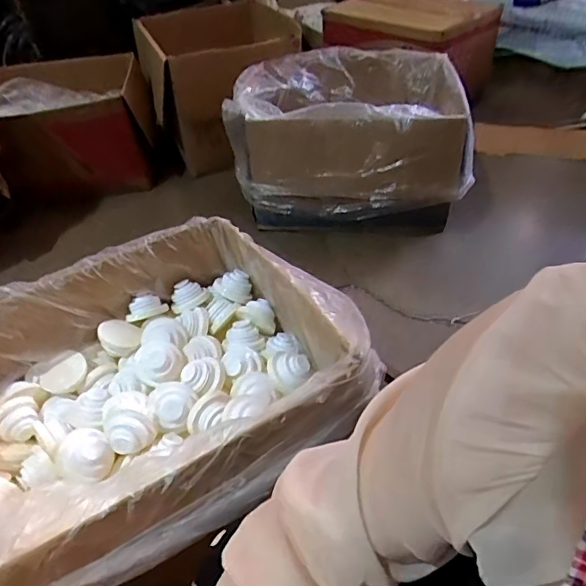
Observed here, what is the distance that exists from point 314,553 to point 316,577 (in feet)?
0.052

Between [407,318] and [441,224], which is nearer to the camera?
[407,318]

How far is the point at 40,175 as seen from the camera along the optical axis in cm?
144.3

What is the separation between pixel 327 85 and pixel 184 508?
1.313 meters

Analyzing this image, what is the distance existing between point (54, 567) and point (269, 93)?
1.240 metres

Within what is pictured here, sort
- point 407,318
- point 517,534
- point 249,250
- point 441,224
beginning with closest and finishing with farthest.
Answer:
point 517,534 → point 249,250 → point 407,318 → point 441,224

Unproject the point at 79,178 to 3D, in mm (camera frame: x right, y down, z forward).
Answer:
(-643, -346, 1513)

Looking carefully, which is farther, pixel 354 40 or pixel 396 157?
pixel 354 40

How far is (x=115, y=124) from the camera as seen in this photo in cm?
148.0

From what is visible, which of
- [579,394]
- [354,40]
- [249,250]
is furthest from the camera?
[354,40]

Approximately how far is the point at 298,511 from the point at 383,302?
3.166 feet

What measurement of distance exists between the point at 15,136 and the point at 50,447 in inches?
38.40

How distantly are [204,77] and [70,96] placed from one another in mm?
668

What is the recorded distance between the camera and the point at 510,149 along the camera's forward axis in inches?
76.44

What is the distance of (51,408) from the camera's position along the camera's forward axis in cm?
85.3

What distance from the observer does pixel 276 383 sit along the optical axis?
831 mm

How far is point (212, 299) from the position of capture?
99.8cm

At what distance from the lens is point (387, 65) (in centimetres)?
159.4

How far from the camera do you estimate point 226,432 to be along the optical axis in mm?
618

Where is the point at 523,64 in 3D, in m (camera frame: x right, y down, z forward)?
(1.076, -1.066, 2.337)

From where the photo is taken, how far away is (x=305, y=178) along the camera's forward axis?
1327mm

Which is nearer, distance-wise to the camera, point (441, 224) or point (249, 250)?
point (249, 250)

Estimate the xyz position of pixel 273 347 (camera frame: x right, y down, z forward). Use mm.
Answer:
(-35, 98, 899)
